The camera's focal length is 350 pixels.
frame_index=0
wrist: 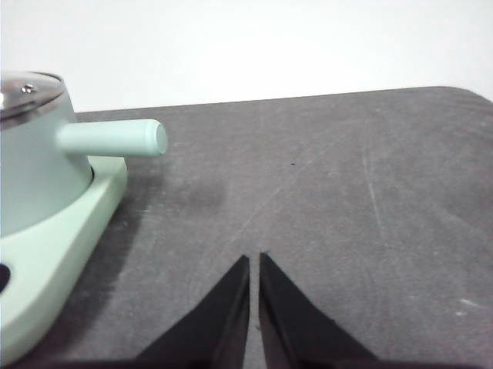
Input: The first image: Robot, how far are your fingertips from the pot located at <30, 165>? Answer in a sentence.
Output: The pot located at <30, 165> is 228 mm away.
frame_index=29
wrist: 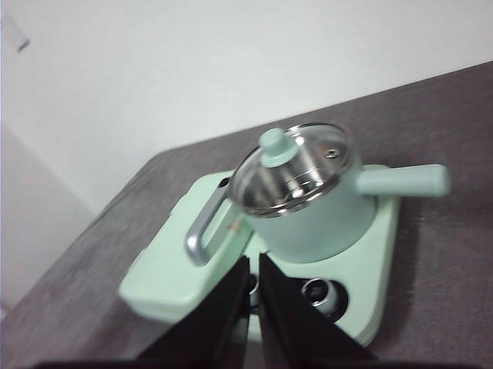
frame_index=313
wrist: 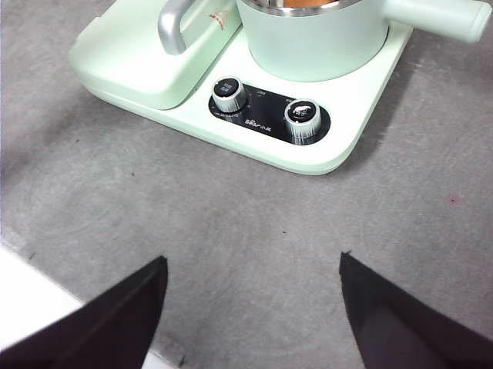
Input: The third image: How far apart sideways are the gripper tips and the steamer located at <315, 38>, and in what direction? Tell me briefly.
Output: Estimate: 56 mm right.
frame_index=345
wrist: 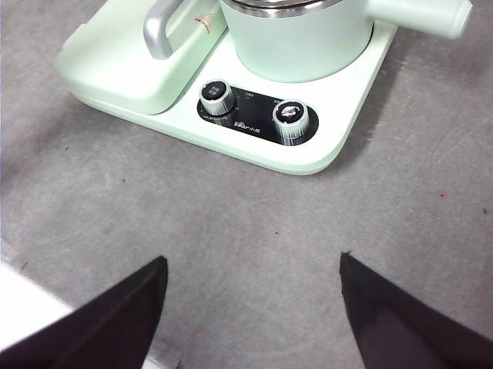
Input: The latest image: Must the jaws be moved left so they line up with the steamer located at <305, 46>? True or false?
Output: False
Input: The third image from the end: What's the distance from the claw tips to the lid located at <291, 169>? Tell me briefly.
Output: Looks like 287 mm.
